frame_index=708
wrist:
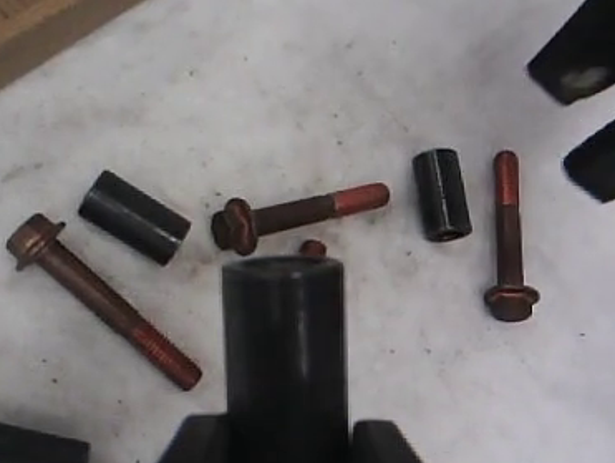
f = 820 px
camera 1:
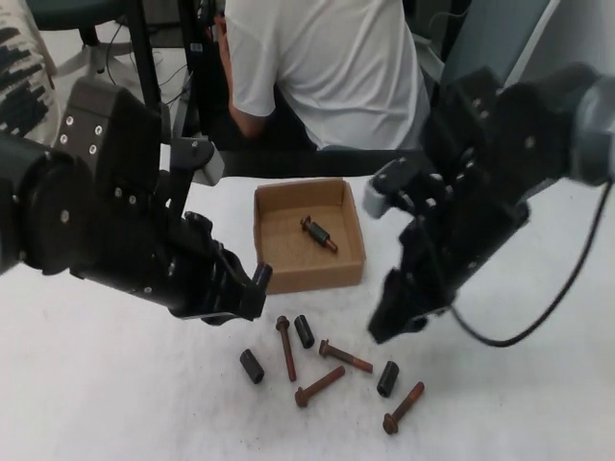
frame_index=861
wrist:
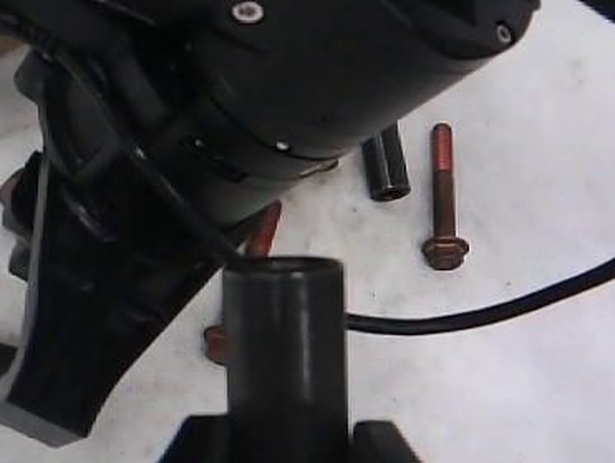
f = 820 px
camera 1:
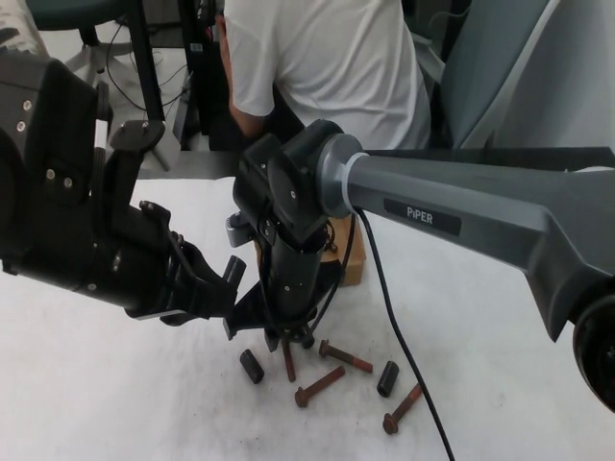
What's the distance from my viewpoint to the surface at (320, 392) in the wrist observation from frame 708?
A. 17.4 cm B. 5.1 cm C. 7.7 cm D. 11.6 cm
D. 11.6 cm
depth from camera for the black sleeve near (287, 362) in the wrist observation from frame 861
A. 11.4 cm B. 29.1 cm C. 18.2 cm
A. 11.4 cm
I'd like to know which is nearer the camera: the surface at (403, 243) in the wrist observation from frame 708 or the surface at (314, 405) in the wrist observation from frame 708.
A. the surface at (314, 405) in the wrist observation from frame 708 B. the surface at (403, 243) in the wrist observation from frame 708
A. the surface at (314, 405) in the wrist observation from frame 708
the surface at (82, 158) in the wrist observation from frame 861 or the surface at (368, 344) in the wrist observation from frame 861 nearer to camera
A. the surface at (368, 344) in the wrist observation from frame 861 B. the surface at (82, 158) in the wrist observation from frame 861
B. the surface at (82, 158) in the wrist observation from frame 861
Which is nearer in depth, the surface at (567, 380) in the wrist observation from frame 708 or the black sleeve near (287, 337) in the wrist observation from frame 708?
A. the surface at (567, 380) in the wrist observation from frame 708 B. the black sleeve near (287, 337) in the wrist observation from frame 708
B. the black sleeve near (287, 337) in the wrist observation from frame 708
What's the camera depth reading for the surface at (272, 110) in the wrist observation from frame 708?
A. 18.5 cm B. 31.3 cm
B. 31.3 cm
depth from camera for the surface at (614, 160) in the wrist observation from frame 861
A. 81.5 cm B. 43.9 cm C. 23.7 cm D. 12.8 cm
B. 43.9 cm
